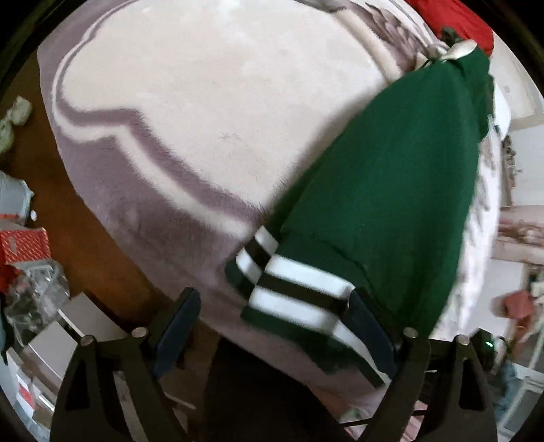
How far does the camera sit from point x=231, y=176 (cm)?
Around 16.0 centimeters.

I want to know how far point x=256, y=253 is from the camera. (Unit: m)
Looks like 0.156 meters.

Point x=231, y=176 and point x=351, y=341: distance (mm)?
They're about 149 millimeters apart.

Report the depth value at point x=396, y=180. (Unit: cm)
13.7 centimeters or so.

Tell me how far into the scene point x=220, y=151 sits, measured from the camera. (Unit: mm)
Maybe 156 millimeters.

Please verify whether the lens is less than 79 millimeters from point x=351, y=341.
No.

